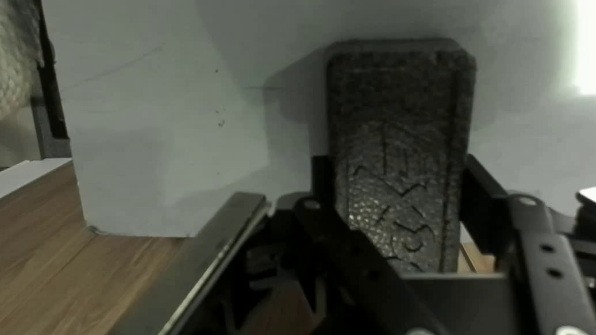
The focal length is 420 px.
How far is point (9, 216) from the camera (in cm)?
81.4
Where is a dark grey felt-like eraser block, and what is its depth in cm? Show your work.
Location: (400, 82)
Opposite edges: (331, 157), (465, 155)
Apparent size = √((465 - 331)² + (157 - 155)²) = 134 px
Real size ≈ 4.5 cm
Depth = focal length · real size / apparent size = 420 · 4.5 / 134 = 14.1 cm
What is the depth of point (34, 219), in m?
0.80
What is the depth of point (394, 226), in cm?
14.8
